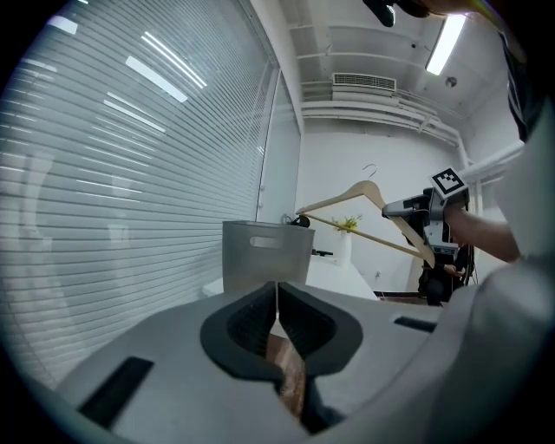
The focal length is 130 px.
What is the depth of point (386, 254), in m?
1.616
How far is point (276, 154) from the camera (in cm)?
96.8
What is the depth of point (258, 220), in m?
0.777
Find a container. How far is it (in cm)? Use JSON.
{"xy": [264, 257], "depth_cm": 31.6}
